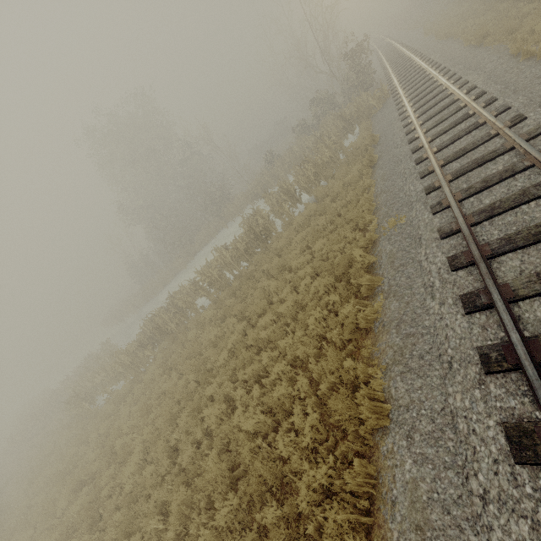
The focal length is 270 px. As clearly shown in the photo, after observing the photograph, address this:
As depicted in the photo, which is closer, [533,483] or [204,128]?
[533,483]

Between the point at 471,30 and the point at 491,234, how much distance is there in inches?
684

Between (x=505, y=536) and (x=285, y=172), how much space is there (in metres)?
26.6

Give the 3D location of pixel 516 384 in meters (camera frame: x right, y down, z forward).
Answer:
(3.06, 1.42, 3.37)

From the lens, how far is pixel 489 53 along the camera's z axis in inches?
443

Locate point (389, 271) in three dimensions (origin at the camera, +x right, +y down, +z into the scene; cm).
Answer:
(292, 3, 664)

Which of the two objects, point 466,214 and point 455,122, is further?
point 455,122

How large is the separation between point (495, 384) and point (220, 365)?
802 cm

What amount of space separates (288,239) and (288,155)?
1507cm

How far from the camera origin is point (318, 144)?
61.0ft

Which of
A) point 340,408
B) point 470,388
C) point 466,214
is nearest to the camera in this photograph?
point 470,388

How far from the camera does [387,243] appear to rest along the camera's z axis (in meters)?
7.45

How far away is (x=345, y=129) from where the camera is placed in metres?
21.2

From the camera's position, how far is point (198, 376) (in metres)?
10.4

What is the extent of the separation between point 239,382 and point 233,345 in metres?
2.54

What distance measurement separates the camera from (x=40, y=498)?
42.6 feet

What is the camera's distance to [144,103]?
109ft

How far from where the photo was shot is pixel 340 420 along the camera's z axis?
4.91 meters

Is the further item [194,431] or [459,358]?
[194,431]

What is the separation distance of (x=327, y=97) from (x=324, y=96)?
0.51m

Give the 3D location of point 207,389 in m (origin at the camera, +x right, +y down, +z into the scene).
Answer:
(-2.08, 3.91, 8.91)

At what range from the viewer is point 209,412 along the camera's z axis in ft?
24.5

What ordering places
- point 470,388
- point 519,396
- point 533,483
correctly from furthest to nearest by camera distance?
point 470,388 > point 519,396 > point 533,483
